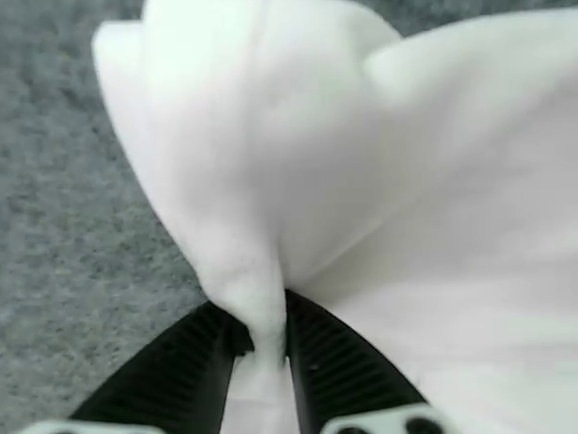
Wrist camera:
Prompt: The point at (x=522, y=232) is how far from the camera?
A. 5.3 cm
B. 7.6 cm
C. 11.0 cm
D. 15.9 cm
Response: C

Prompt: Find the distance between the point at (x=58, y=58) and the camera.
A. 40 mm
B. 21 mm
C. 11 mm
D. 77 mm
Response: D

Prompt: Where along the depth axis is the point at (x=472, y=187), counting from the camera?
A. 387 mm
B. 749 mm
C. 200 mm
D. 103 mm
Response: D

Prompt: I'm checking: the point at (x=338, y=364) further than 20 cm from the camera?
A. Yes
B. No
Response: B

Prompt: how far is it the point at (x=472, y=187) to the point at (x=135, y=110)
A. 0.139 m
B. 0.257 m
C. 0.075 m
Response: C

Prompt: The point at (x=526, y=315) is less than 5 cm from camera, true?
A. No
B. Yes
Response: A

